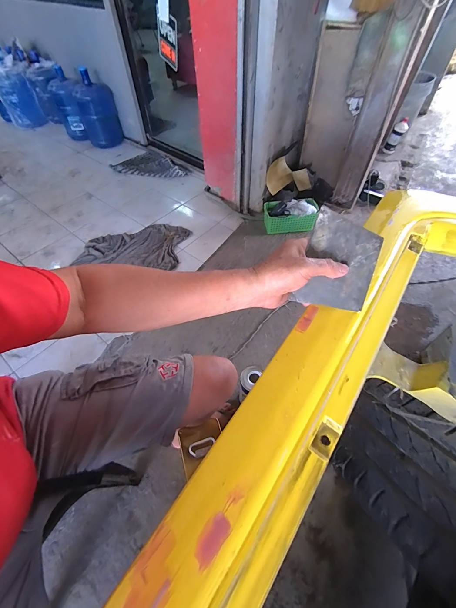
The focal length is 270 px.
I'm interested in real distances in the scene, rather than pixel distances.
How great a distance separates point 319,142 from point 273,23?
817 millimetres

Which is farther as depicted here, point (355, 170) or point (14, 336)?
point (355, 170)

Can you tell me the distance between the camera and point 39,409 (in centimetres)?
42.6

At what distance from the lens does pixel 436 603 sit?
353mm

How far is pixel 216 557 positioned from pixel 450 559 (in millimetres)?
295

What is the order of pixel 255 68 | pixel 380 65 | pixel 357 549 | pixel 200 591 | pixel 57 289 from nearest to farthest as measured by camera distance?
pixel 200 591
pixel 57 289
pixel 357 549
pixel 255 68
pixel 380 65

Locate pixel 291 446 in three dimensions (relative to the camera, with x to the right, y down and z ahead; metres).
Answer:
(0.064, 0.146, 0.271)

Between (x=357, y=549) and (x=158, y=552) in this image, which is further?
(x=357, y=549)

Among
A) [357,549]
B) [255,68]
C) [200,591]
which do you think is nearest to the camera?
[200,591]

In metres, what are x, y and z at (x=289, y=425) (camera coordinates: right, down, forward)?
(0.065, 0.129, 0.281)

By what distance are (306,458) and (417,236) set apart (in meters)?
0.44

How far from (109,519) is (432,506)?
0.83 meters

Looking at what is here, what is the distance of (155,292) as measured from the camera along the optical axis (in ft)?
1.09

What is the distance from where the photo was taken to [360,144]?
1.57m

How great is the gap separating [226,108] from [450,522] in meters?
1.73

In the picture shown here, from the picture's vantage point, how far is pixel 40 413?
424 millimetres

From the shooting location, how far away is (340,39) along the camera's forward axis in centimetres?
135.8

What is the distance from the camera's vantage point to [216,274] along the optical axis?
1.155 ft

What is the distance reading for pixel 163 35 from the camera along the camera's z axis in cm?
165.9

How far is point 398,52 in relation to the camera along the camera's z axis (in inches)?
49.64

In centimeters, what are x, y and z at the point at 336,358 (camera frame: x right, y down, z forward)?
(13.4, 6.7, 32.6)

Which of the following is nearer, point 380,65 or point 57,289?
point 57,289

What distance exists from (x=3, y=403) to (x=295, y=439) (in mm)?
437
